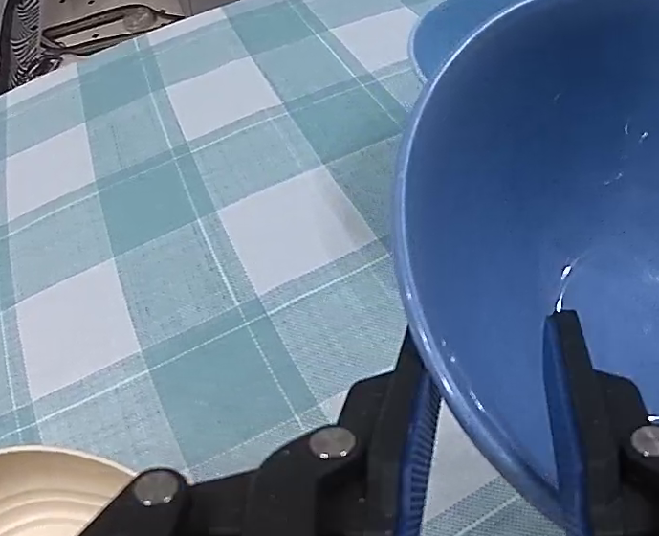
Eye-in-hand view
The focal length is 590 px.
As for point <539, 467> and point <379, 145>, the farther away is point <379, 145>.
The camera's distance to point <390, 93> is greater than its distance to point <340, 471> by 336 mm.
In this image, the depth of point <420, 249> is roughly 118 mm.
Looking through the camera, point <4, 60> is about 1282 mm away.
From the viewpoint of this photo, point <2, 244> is 372 mm away.
